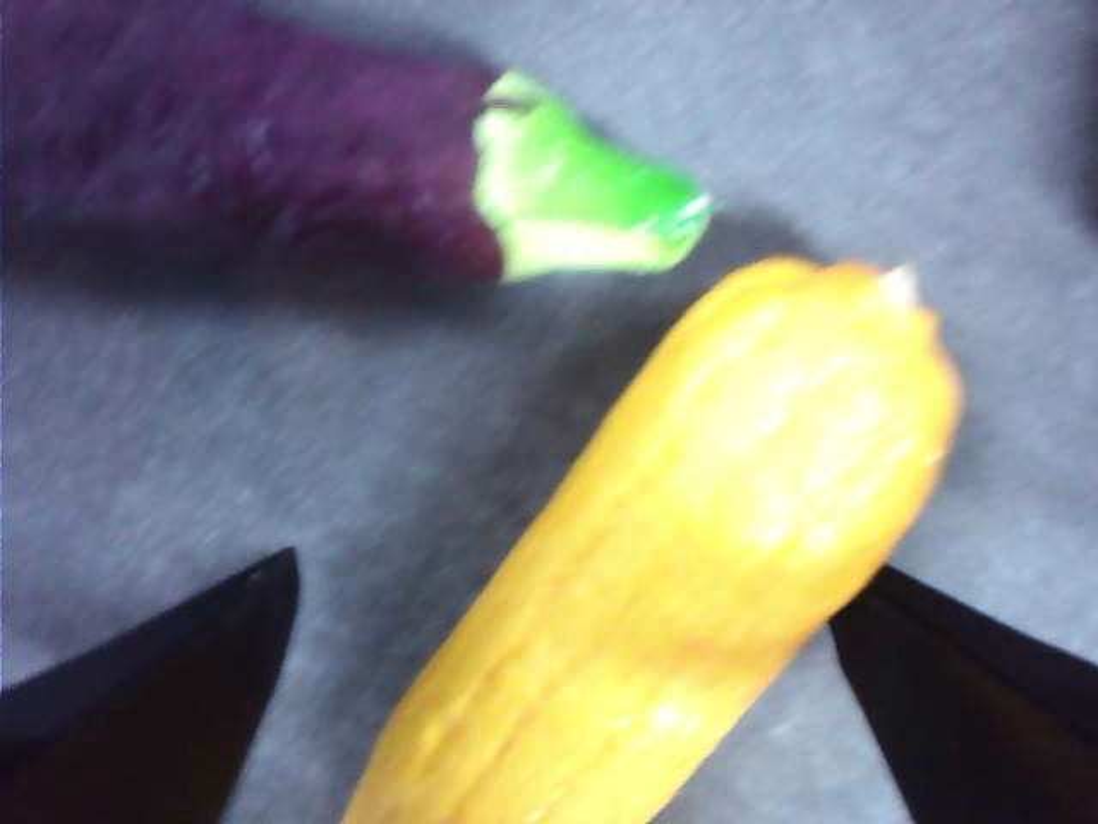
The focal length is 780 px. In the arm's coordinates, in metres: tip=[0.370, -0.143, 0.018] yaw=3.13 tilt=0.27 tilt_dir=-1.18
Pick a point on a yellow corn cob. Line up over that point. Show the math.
Yellow corn cob: pixel (685, 584)
Where the gripper would land: (561, 570)
Error right in the picture ≈ 0.019 m
Error up in the picture ≈ 0.008 m
Picture right, in the arm's axes = (cos(yaw), sin(yaw)) = (cos(3.13), sin(3.13)) = (-1.000, 0.012)
Picture up, in the arm's axes = (-sin(yaw), cos(yaw)) = (-0.012, -1.000)
Move = error right × picture right + error up × picture up = 0.019 × (-1.000, 0.012) + 0.008 × (-0.012, -1.000) = (-0.019, -0.008) m
Goal = tip + move = (0.370, -0.143) + (-0.019, -0.008) = (0.351, -0.151) m
Distance to move = √((-0.019)² + (-0.008)²) = 0.021 m
Already lined up (within 0.02 m)? 0.021 ≥ 0.02, so no
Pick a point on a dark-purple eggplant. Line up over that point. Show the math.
Dark-purple eggplant: pixel (223, 155)
Where the gripper would land: (561, 570)
Error right in the picture ≈ -0.043 m
Error up in the picture ≈ 0.065 m
Picture right, in the arm's axes = (cos(yaw), sin(yaw)) = (cos(3.13), sin(3.13)) = (-1.000, 0.012)
Picture up, in the arm's axes = (-sin(yaw), cos(yaw)) = (-0.012, -1.000)
Move = error right × picture right + error up × picture up = -0.043 × (-1.000, 0.012) + 0.065 × (-0.012, -1.000) = (0.042, -0.066) m
Goal = tip + move = (0.370, -0.143) + (0.042, -0.066) = (0.412, -0.209) m
Distance to move = √(0.042² + (-0.066)²) = 0.078 m
Already lined up (within 0.02 m)? 0.078 ≥ 0.02, so no
